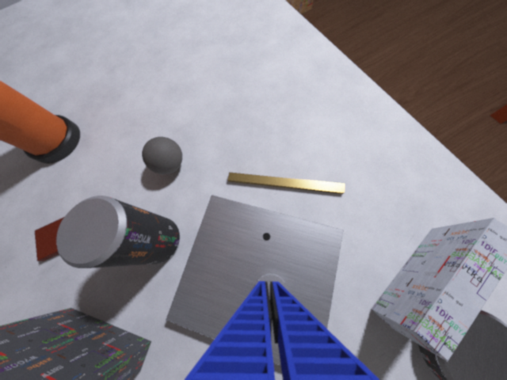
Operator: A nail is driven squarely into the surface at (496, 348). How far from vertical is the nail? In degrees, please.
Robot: 0
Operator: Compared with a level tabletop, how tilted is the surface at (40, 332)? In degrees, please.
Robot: 90
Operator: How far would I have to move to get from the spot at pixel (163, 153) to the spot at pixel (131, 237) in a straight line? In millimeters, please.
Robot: 134
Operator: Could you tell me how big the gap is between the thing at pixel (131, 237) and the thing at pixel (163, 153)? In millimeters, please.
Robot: 61
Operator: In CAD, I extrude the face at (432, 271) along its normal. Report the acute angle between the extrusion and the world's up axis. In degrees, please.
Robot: 90
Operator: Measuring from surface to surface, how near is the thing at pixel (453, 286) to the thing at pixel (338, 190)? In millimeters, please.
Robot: 112
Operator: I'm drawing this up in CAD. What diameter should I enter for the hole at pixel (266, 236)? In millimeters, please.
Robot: 10
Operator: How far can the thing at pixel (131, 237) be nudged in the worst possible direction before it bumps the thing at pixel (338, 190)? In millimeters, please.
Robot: 100
